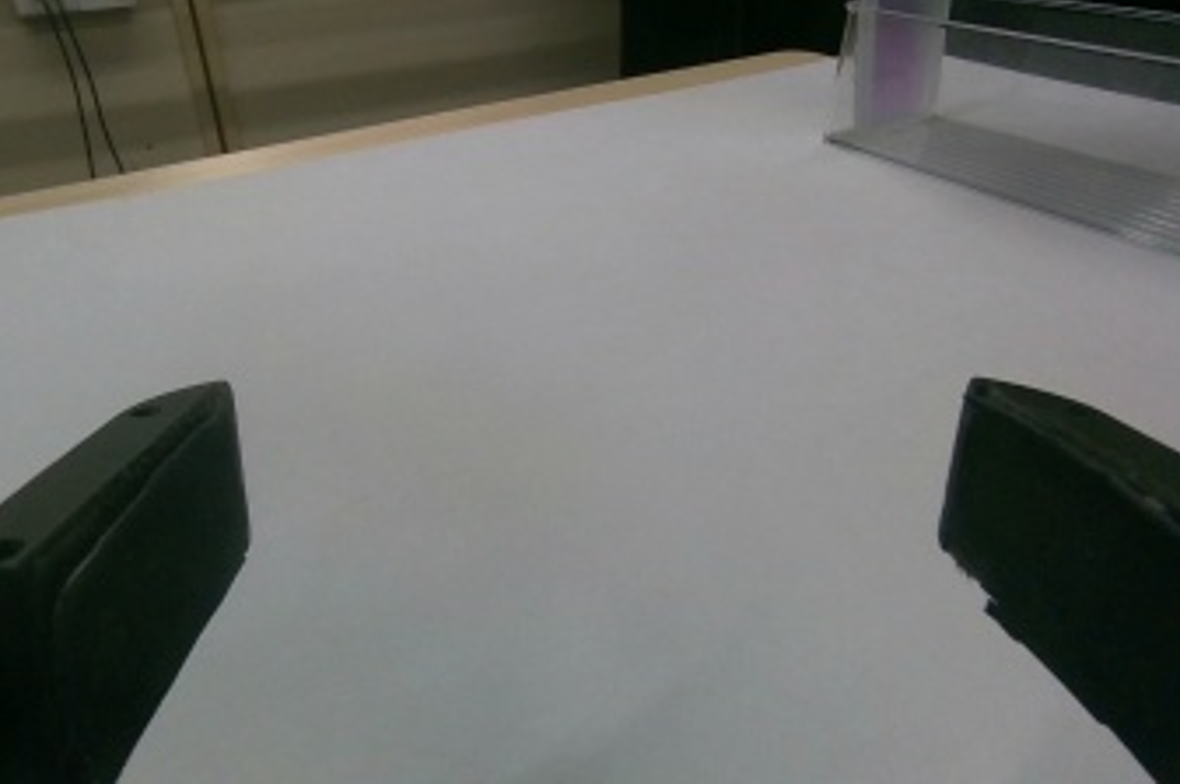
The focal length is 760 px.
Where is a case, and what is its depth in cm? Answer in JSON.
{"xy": [912, 33], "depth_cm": 37.6}
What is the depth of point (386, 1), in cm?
152.4
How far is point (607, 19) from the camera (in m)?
1.87
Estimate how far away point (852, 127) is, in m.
0.42
